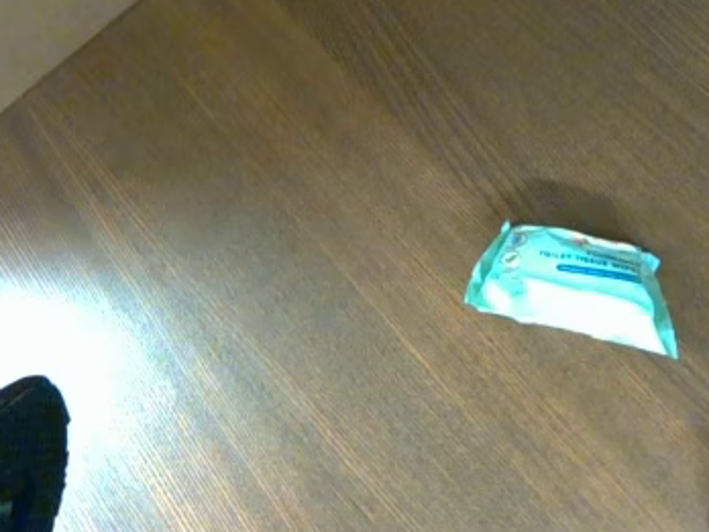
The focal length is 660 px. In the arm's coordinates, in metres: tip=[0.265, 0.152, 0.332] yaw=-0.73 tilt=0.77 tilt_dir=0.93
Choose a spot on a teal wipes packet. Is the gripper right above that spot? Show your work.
Teal wipes packet: at (567, 280)
Where the gripper would land: (482, 397)
Gap right in the picture ≈ 0.053 m
Gap up in the picture ≈ 0.066 m
Picture right, in the arm's axes = (cos(yaw), sin(yaw)) = (cos(-0.73), sin(-0.73)) = (0.745, -0.667)
Picture up, in the arm's axes = (-sin(yaw), cos(yaw)) = (0.667, 0.745)
Move = gap right * picture right + gap up * picture up = 0.053 * (0.745, -0.667) + 0.066 * (0.667, 0.745) = (0.084, 0.014) m
New position = tip + move = (0.265, 0.152) + (0.084, 0.014) = (0.349, 0.166) m
Distance to move = sqrt(0.084^2 + 0.014^2) = 0.085 m
Lined up (within 0.02 m)? 0.085 >= 0.02, so no
